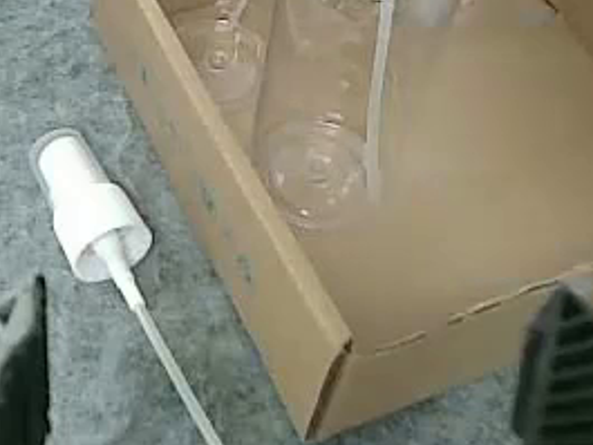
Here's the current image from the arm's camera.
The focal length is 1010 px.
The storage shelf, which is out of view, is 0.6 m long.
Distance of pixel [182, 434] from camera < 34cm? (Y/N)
Y
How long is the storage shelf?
0.6 m
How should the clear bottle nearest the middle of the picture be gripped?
Gently around its sides, without squeezing hard.
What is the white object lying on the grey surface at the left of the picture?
It is a white spray pump top with a long thin tube.
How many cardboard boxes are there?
One cardboard box.
